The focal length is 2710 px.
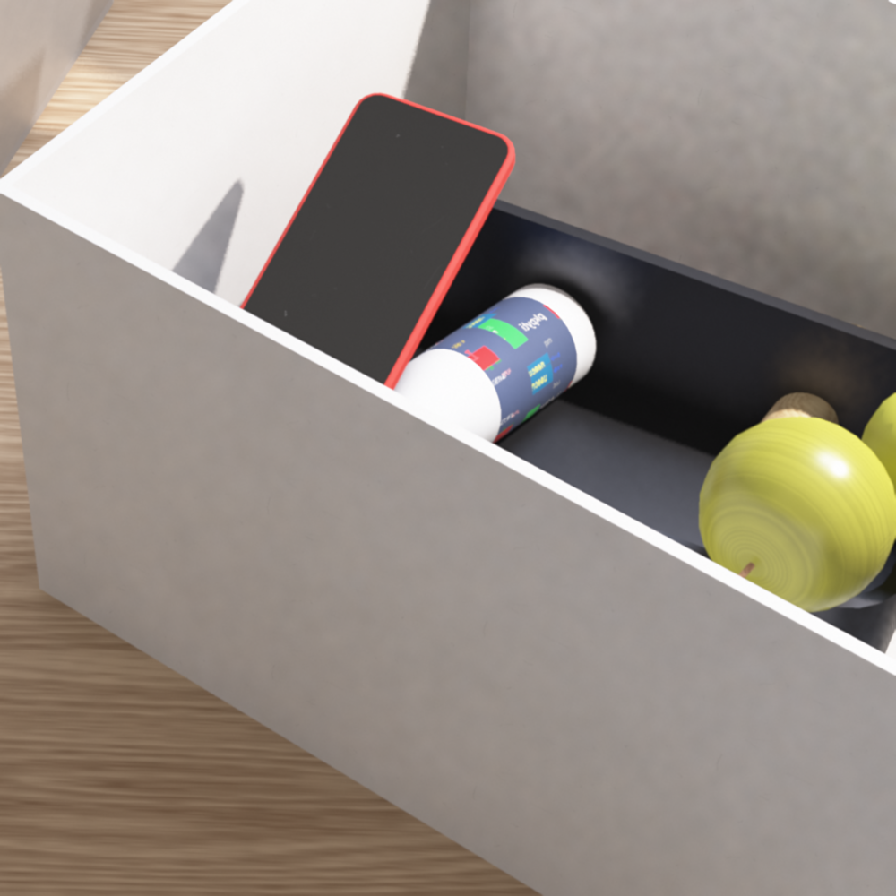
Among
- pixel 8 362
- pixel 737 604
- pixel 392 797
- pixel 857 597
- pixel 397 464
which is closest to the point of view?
pixel 737 604

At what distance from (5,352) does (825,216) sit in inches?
14.60

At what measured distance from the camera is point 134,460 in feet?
3.339

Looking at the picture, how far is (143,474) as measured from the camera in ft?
3.346

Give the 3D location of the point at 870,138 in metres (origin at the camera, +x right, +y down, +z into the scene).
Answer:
(0.173, -0.126, 1.106)

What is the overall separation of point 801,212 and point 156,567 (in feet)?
1.044

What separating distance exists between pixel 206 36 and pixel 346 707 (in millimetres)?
261

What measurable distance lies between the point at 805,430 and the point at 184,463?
0.753 ft

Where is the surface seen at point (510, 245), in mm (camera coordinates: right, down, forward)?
(26, -84, 1131)

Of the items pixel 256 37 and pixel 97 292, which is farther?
pixel 256 37

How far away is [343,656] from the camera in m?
1.011

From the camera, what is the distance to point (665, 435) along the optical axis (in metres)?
1.141

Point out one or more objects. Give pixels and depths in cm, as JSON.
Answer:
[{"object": "bottle", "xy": [504, 362], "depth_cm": 108.2}]

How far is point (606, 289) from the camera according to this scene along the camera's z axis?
3.692ft

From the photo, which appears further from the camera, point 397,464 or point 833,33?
point 833,33

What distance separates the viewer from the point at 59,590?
1.115 meters

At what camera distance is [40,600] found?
3.675 ft

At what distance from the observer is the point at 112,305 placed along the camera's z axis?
0.964 metres
